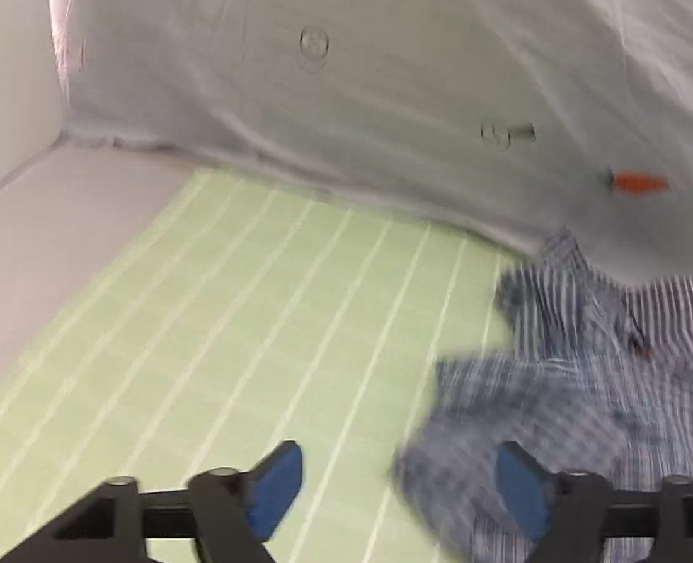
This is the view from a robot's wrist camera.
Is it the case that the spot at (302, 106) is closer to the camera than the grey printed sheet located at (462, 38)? No.
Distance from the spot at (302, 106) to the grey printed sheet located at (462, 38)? It's about 17.1 centimeters.
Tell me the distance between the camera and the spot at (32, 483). It's about 22.9 centimeters away.
